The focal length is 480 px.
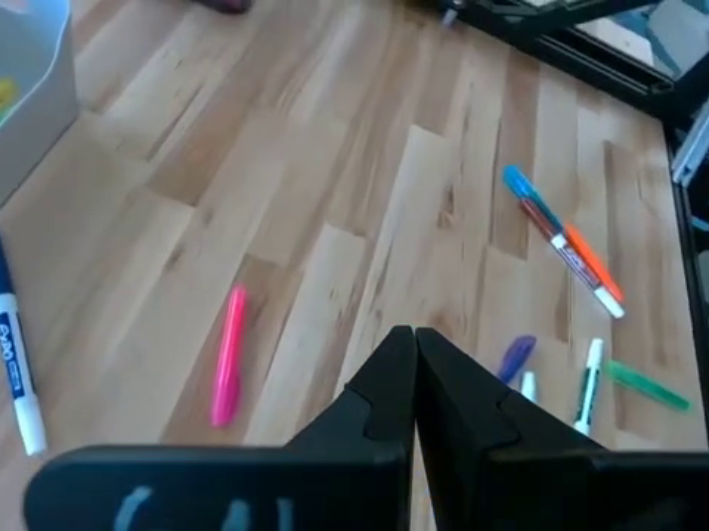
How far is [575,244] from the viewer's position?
431mm

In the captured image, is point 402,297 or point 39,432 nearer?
point 39,432

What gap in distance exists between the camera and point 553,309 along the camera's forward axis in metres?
0.396

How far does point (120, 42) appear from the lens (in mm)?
393

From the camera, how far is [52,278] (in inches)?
11.56

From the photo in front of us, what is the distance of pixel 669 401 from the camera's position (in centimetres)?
38.3

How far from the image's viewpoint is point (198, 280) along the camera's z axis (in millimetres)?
319

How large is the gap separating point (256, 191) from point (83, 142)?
0.122 meters

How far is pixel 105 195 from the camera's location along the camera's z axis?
328 mm

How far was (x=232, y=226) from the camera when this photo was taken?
1.131ft

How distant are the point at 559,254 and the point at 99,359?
1.214ft

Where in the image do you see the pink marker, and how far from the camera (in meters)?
(228, 354), 0.295 meters

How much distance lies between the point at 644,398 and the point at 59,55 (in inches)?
19.20

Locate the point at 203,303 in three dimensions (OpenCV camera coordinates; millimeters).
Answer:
(-97, 24, 313)

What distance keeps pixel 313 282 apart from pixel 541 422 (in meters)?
0.285

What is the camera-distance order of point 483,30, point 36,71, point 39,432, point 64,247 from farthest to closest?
point 483,30 > point 36,71 > point 64,247 > point 39,432

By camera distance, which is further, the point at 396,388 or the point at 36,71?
the point at 36,71

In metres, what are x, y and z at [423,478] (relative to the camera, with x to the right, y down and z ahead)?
(0.044, 0.136, 0.300)
